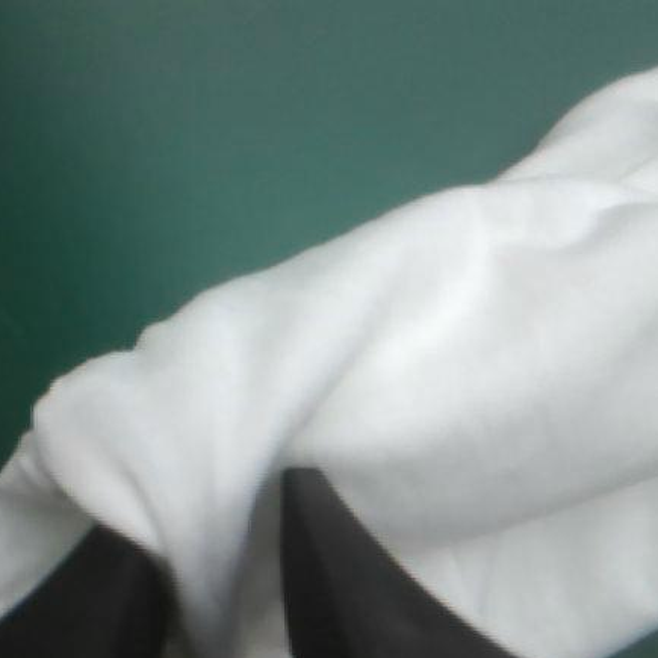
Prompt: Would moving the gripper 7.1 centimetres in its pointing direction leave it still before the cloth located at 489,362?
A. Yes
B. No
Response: B

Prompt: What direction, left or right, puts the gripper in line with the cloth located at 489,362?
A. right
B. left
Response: A

